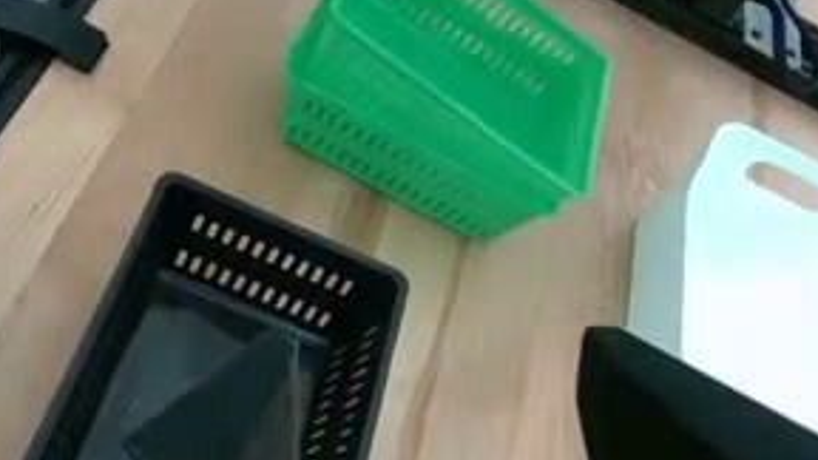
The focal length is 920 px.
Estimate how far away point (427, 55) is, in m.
0.522
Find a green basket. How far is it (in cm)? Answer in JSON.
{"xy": [470, 55], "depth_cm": 51.8}
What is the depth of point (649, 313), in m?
0.471
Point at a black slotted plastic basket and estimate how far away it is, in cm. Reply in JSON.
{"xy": [228, 262], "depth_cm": 39.5}
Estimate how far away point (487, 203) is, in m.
0.460
